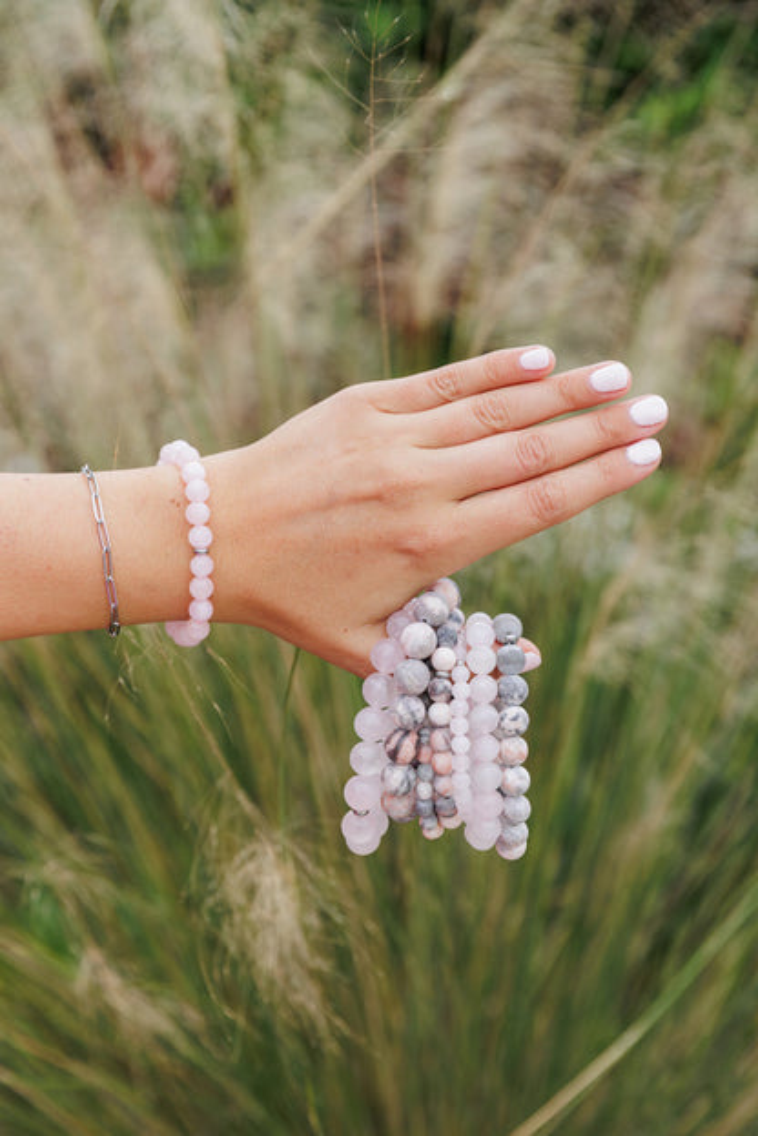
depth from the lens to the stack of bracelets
I'd estimate 55.3 centimeters.
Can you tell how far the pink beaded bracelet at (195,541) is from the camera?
Estimated at 55.8 centimeters.
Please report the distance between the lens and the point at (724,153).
It's 72.0 centimeters away.
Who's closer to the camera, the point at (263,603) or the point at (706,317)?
That would be the point at (263,603).
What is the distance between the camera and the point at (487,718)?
About 55.7 centimeters from the camera.
